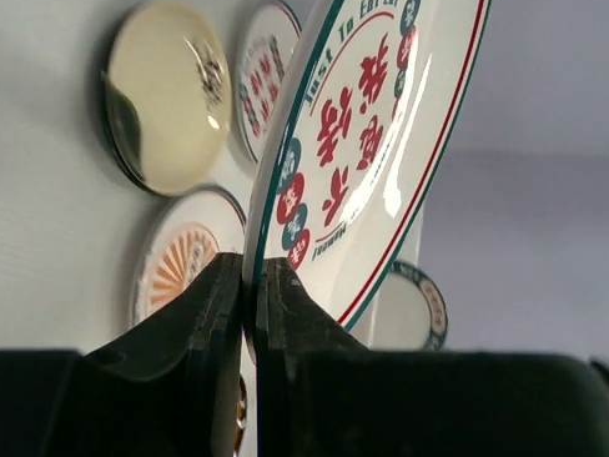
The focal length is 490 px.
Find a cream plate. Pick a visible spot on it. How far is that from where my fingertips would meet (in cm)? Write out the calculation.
Where the fingertips would meet: at (250, 264), depth ≈ 14.9 cm
Cream plate: at (169, 88), depth ≈ 39.7 cm
Ahead = object depth − fingertip depth = 39.7 − 14.9 = 24.8 cm
Right of the fingertips ≈ -7.5 cm
Down from the fingertips ≈ -11.5 cm
Total distance = √(ahead² + right² + down²) = √(24.8² + (-7.5)² + (-11.5)²) = 28.3 cm
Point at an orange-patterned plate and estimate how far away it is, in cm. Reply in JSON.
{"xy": [202, 225], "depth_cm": 47.5}
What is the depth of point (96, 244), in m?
0.35
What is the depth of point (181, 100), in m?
0.41
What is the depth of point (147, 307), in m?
0.40
